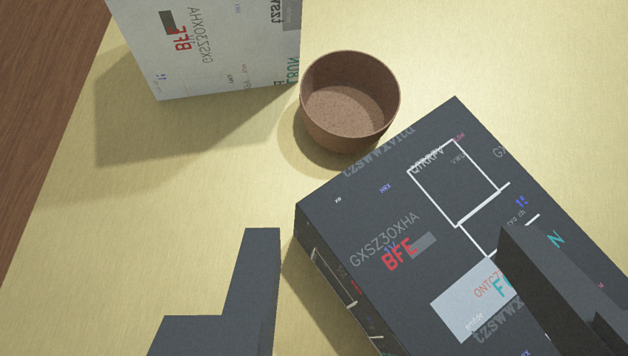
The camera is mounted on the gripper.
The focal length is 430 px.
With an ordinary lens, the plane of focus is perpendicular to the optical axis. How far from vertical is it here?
69 deg.

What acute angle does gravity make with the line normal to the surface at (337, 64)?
85 deg.

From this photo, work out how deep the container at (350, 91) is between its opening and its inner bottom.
4.4 cm.

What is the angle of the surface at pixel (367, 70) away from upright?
5 deg.

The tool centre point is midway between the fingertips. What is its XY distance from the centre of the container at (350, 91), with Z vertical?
19.6 cm.

